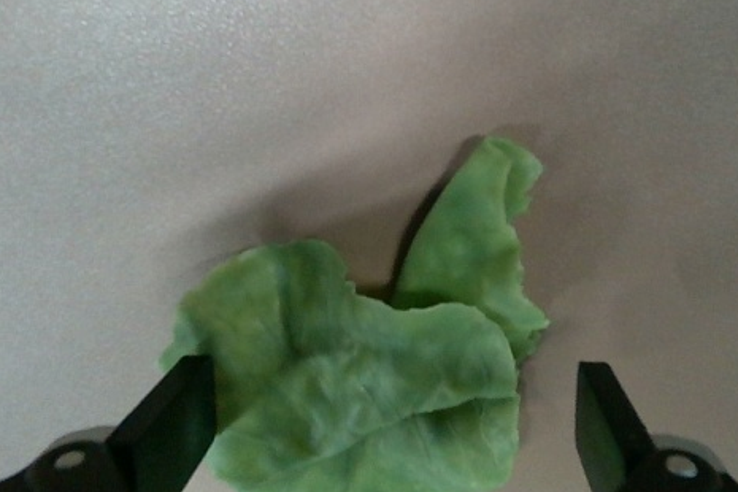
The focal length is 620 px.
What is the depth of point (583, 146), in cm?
14.4
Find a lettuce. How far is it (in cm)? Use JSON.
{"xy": [369, 413], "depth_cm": 14.7}
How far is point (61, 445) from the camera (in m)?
0.11
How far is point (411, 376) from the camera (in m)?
0.14
